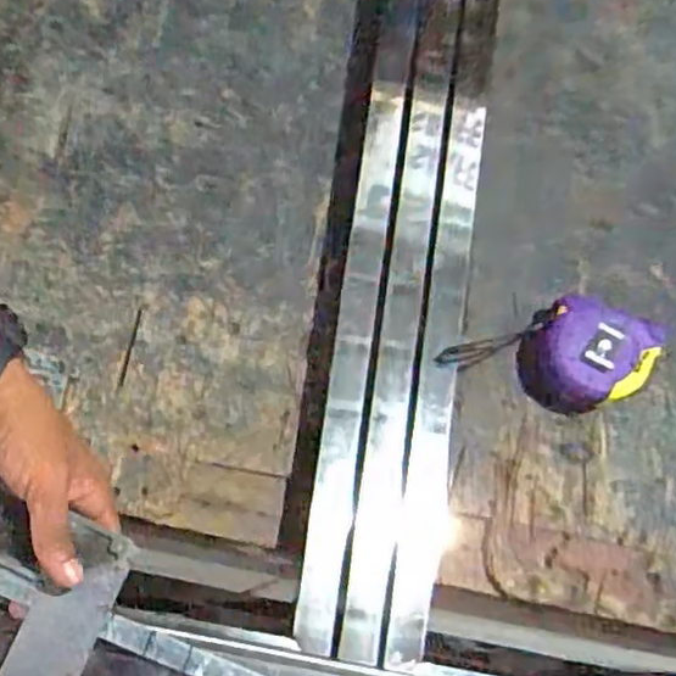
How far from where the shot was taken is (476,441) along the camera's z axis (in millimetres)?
589

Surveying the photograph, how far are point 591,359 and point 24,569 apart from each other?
1.291 feet

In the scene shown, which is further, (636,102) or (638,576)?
(636,102)

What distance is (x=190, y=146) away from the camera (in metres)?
0.63

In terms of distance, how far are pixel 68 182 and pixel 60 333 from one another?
0.12 metres

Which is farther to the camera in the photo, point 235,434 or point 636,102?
point 636,102

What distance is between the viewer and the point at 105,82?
2.089ft

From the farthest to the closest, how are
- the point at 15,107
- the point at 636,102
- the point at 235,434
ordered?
the point at 636,102 > the point at 15,107 > the point at 235,434

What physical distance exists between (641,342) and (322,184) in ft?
0.81

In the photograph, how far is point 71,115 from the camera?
619 millimetres

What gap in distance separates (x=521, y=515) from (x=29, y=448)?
1.124ft

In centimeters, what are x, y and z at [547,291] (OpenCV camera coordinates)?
(14.2, -2.7, 64.6)

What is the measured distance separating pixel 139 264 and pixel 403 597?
0.30 m

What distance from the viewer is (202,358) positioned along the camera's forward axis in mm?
568

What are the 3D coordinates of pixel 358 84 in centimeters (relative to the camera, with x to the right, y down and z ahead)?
(0.7, -18.6, 67.4)

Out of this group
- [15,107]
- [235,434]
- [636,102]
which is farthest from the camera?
[636,102]

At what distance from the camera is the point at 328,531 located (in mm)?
535

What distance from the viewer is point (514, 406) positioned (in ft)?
1.99

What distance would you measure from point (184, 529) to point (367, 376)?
0.536 ft

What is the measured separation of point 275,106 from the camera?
0.66 metres

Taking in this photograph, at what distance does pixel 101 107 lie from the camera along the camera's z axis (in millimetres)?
627

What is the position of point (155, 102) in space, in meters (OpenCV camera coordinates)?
(-0.143, -0.176, 0.638)
